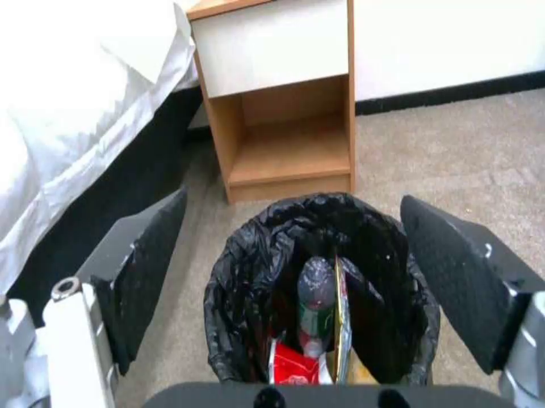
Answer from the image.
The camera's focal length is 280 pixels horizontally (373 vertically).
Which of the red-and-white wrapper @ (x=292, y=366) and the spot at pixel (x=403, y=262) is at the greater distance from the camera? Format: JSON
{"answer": "red-and-white wrapper @ (x=292, y=366)"}
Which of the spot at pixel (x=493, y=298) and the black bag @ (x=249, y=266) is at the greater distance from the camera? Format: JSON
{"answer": "black bag @ (x=249, y=266)"}
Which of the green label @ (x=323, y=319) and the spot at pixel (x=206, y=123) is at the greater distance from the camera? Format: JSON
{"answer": "spot at pixel (x=206, y=123)"}
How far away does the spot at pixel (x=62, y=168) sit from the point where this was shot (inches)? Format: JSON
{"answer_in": 13.9}
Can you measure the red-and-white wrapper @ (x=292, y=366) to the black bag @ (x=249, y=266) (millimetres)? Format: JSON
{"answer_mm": 139}
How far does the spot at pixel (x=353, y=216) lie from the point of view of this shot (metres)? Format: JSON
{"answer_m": 0.393}
